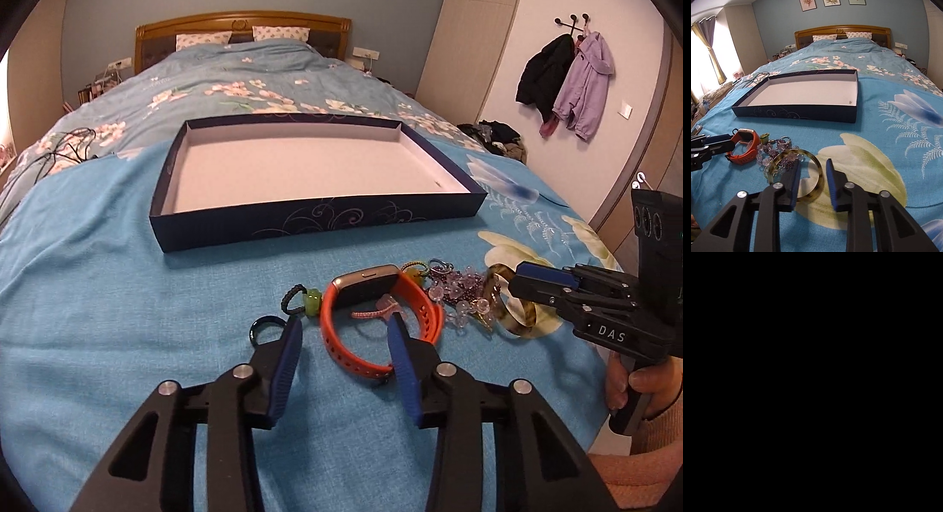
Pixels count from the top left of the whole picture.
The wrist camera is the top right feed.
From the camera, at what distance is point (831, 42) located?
5.095 feet

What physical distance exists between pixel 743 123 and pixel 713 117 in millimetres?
212

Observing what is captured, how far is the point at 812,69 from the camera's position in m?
0.565

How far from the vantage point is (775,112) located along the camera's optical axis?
0.216m

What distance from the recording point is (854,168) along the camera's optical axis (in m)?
0.126

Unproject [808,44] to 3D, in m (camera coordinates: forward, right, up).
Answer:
(1.913, -0.141, 1.575)

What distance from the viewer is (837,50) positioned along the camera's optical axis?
1.124 meters

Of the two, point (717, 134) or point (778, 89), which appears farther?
point (778, 89)

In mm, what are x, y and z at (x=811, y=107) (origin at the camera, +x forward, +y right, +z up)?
(184, -8, 29)

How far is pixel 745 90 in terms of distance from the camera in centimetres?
42.3

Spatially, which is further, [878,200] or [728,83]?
[728,83]

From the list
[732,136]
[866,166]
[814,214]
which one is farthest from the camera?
[732,136]

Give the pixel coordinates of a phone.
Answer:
(697, 130)

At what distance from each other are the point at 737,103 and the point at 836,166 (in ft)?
0.972

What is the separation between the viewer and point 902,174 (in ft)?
0.345

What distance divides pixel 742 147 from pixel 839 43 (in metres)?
1.926

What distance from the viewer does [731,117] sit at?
0.896 feet

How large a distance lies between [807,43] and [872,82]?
2237mm
